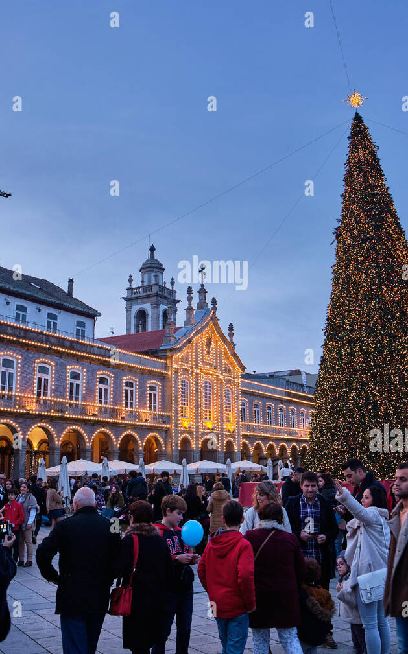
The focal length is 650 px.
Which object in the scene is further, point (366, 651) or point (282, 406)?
point (282, 406)

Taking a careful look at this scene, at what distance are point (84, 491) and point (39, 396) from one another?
100 feet

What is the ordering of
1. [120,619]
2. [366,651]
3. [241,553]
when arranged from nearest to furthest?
1. [241,553]
2. [366,651]
3. [120,619]

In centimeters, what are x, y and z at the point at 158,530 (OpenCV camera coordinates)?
(-43, 192, 622)

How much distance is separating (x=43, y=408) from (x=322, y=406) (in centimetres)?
1875

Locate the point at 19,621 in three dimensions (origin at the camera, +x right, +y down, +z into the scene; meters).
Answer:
(-2.61, 4.16, 9.37)

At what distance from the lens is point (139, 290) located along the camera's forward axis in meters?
69.4

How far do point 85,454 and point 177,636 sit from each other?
32.1 m

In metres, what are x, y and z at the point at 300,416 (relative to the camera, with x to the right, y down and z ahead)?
(9.52, 8.80, 64.15)

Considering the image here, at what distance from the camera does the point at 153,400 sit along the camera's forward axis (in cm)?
4448

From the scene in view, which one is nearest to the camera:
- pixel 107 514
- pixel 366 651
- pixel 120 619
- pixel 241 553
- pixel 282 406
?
pixel 241 553

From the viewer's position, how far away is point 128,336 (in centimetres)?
5268

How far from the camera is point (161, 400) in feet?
148

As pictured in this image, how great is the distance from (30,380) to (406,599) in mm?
31561

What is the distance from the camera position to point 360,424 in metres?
20.5

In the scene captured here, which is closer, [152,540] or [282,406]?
[152,540]

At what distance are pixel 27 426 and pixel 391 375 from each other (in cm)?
2088

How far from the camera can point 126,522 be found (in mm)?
15304

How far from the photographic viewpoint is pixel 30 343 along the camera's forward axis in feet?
113

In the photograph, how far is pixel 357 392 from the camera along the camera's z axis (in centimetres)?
2073

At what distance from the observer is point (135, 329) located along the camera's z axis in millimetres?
66905

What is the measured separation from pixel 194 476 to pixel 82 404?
8.98 meters

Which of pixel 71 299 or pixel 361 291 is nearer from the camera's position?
pixel 361 291
